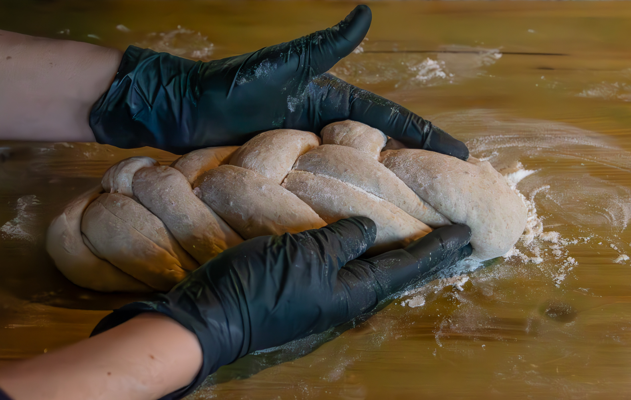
Prompt: how long is the black nitrile glove at (x=250, y=96)
In inches, please.
Response: Roughly 9.4 inches at its longest.

Prompt: Please tell me how long the braided dough loaf is. In inches, please.
Response: Roughly 10.4 inches at its longest.

Prompt: Give me the direct distance from the braided dough loaf at (x=274, y=204) to the black nitrile glove at (x=250, y=96). In inches, please.
Response: Around 3.2 inches.

Prompt: Work out how far the black nitrile glove at (x=250, y=96) is from the camera's viewpoint. In inches, please.
Response: Around 12.6 inches.

Prompt: Looking at this photo, what's the depth of the braided dough loaf? In inches, please.
Response: The camera is 11.1 inches from the braided dough loaf.

